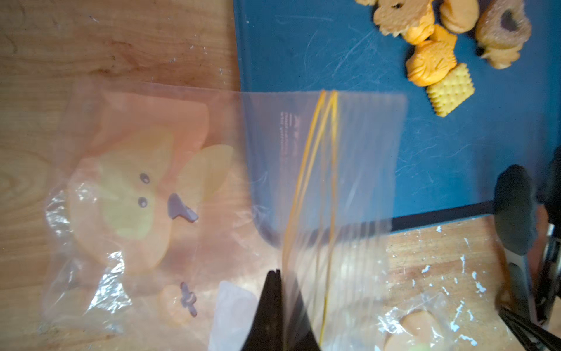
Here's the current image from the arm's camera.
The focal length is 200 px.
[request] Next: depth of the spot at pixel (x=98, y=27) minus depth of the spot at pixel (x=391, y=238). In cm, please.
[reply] -6.4 centimeters.
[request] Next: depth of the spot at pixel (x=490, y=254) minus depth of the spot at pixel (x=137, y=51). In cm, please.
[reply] 8.9 centimeters.
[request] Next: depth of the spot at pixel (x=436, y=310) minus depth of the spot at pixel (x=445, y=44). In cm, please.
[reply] 4.6 centimeters.
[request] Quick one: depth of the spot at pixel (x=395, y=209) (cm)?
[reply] 19.7 centimeters.
